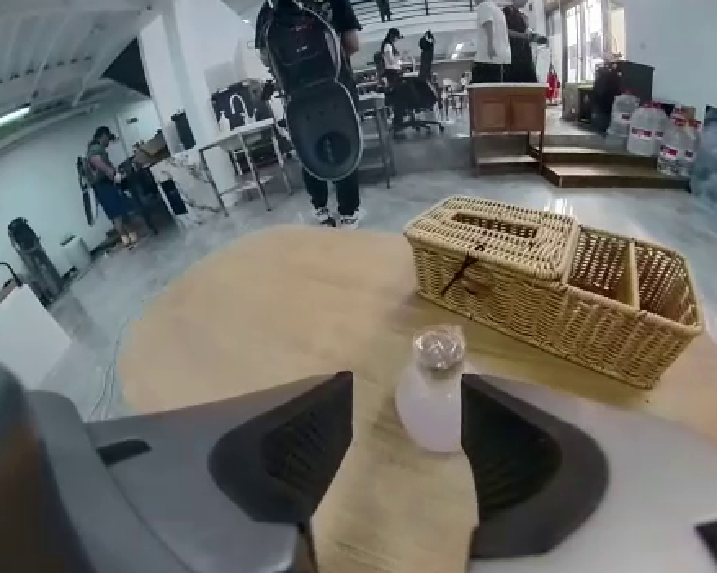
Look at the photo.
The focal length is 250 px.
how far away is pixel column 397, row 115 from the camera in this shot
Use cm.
251 centimeters

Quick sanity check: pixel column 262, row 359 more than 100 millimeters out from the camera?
Yes

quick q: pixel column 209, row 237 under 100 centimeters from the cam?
No

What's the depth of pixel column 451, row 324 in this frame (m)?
0.29 meters

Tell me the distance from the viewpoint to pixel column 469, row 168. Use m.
2.07 meters

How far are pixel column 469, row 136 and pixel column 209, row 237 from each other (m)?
2.67 meters

